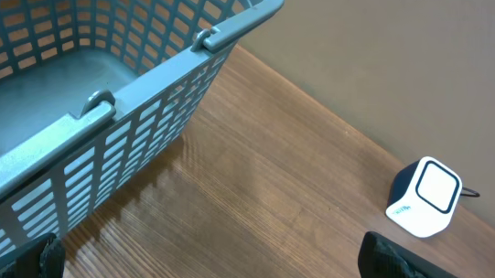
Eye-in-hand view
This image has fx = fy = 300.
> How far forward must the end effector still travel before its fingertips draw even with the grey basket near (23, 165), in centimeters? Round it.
4 cm
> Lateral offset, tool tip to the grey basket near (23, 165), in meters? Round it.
left by 0.08 m
